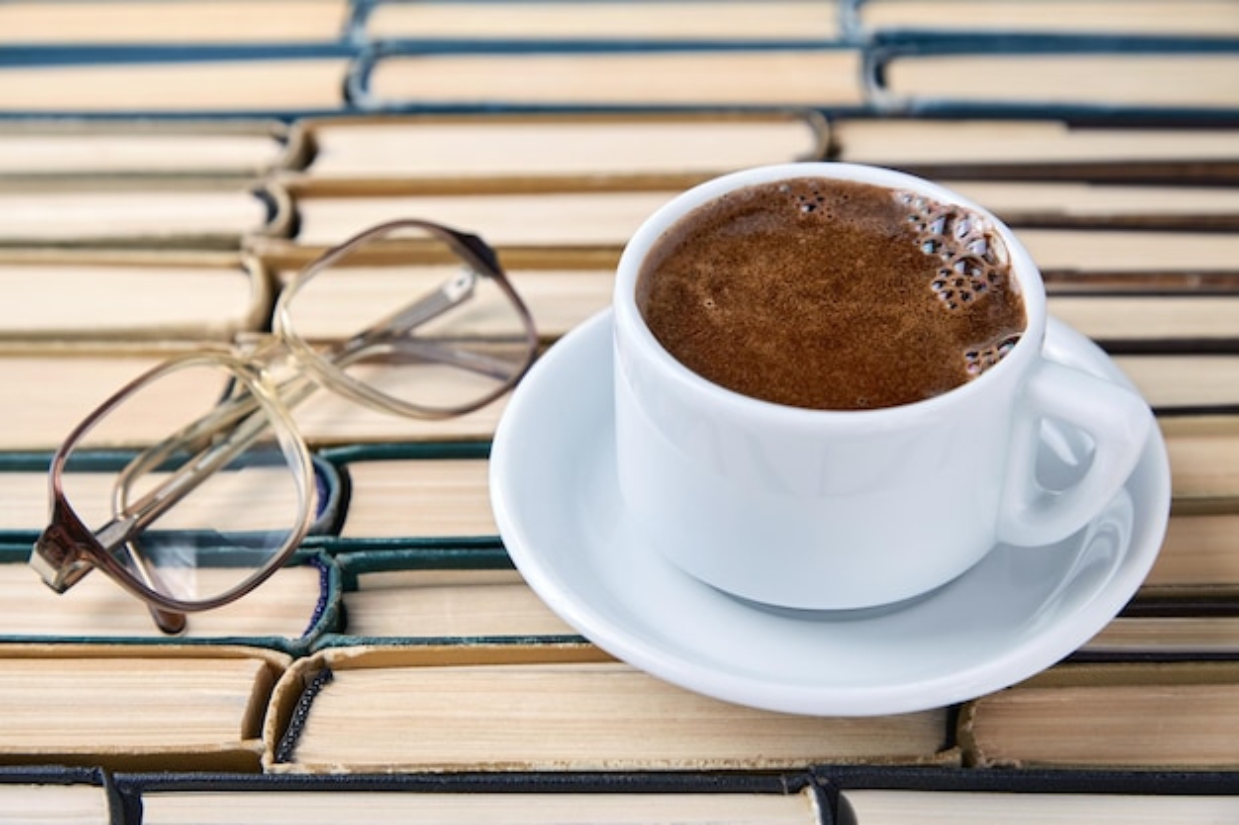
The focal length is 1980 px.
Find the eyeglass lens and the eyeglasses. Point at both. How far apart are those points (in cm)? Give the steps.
Eyeglass lens: pixel (189, 485), depth ≈ 44.9 cm
Eyeglasses: pixel (248, 422), depth ≈ 45.9 cm
Gap across the image ≈ 1.8 cm
Depth gap = 45.9 − 44.9 = 1.0 cm
Total distance = √(gap across the image² + depth gap²) = √(1.8² + 1.0²) = 2.1 cm
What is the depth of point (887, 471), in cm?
36.4
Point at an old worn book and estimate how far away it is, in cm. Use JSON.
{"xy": [545, 717], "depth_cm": 38.8}
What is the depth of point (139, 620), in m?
0.416
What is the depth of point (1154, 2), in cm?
60.3
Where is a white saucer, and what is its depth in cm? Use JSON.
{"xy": [770, 643], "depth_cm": 38.5}
